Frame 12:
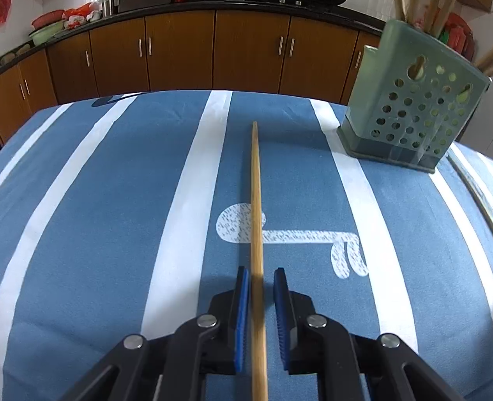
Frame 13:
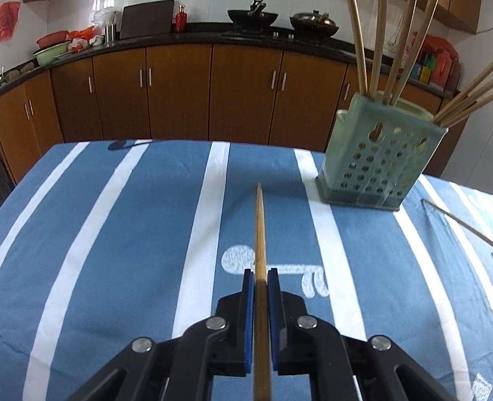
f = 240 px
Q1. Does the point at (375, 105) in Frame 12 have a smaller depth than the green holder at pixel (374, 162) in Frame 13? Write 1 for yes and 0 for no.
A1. 1

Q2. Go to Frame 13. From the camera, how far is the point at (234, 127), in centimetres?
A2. 143.9

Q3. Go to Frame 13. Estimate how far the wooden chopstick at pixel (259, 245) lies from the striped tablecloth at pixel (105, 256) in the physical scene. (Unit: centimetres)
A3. 16.1

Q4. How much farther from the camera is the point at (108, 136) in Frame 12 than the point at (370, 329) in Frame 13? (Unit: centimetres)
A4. 5.3

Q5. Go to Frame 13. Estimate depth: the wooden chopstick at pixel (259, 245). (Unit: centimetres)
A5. 14.9

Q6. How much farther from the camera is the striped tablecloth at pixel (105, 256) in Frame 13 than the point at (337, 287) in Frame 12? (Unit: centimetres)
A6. 7.5

